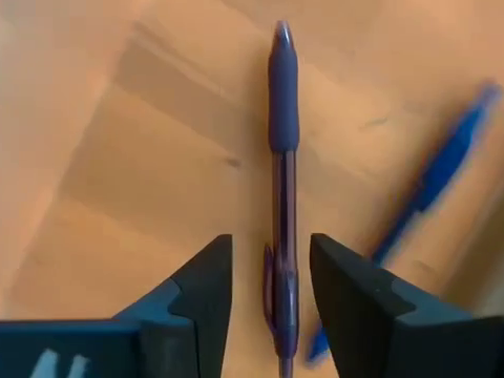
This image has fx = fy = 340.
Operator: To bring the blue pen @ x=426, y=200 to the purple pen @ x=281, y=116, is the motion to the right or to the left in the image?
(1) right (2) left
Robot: (2) left
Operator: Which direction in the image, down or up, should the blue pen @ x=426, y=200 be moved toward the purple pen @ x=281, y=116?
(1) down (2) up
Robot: (2) up
